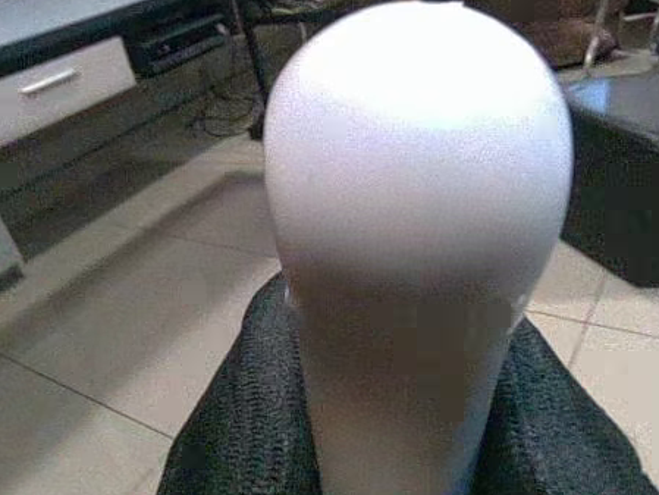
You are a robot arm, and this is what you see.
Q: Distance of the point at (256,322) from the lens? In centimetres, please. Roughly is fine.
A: Depth: 7 centimetres.
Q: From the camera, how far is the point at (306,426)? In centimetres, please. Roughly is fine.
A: I'd say 6 centimetres.
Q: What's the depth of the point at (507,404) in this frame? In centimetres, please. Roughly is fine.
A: About 6 centimetres.
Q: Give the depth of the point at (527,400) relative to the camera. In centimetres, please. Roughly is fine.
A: 6 centimetres.
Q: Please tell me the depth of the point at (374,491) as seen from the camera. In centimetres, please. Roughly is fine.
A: Around 6 centimetres.
